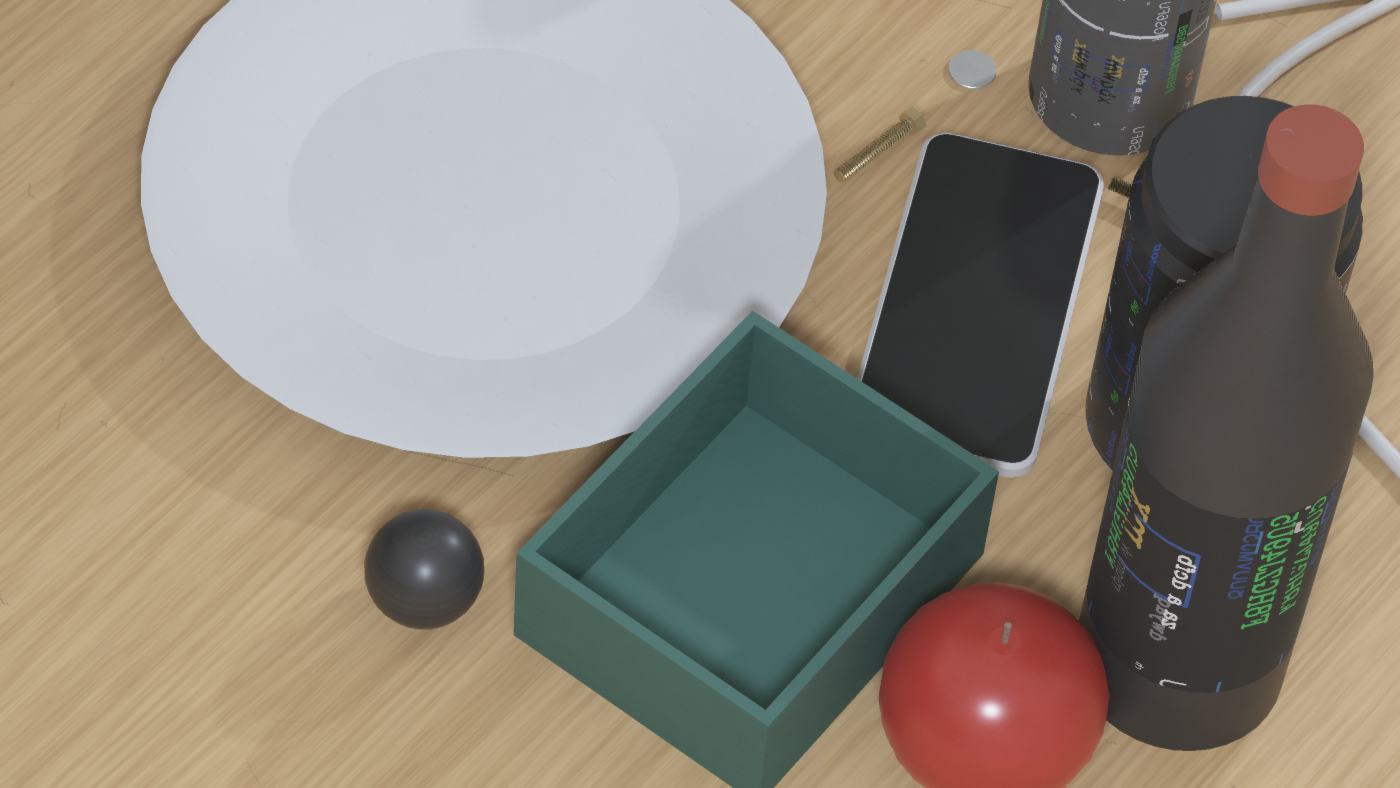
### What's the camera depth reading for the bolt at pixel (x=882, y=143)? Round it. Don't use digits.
one hundred seventy-five centimetres

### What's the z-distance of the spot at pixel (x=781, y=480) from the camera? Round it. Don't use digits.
one hundred sixty-seven centimetres

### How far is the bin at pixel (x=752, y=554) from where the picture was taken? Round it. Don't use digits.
one hundred sixty-five centimetres

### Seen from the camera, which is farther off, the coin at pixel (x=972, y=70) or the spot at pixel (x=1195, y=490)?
the coin at pixel (x=972, y=70)

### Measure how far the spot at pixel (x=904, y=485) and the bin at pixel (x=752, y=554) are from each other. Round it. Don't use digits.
six centimetres

